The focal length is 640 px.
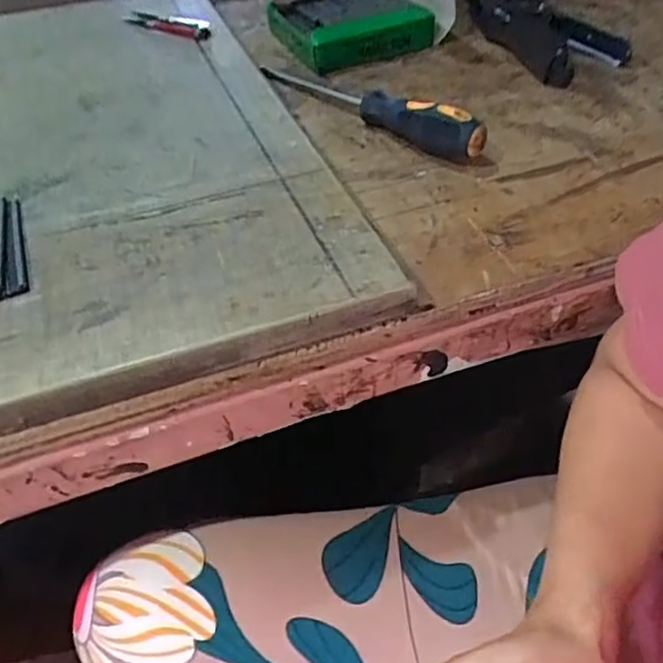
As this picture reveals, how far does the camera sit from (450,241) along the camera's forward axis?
417 mm

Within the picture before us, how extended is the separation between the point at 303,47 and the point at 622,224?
351 millimetres

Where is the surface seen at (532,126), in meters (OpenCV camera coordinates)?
(0.165, -0.168, 0.523)

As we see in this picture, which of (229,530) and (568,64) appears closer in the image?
(229,530)

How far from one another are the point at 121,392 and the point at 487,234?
0.825ft

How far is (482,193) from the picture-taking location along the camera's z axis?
0.46 m

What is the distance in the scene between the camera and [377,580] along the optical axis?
39.4 cm

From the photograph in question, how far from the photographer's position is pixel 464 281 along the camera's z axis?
389 millimetres

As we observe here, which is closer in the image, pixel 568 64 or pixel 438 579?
pixel 438 579

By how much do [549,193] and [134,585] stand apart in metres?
0.38

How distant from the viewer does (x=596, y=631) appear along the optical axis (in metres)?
0.26

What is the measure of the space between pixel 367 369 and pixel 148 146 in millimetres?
229

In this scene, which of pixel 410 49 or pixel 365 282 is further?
pixel 410 49

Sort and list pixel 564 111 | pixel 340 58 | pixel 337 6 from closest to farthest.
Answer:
pixel 564 111
pixel 340 58
pixel 337 6

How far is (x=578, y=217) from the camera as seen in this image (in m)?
0.44

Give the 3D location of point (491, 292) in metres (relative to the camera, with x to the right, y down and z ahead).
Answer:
(0.096, -0.024, 0.382)

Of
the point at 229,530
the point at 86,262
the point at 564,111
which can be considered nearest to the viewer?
the point at 86,262

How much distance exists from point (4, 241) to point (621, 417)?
38.0 cm

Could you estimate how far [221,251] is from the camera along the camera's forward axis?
1.228 ft

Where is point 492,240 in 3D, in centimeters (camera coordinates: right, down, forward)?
(10.6, -6.0, 41.9)

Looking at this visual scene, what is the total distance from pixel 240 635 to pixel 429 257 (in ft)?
0.84

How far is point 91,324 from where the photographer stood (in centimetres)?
33.5

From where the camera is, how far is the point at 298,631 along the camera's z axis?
37.9cm
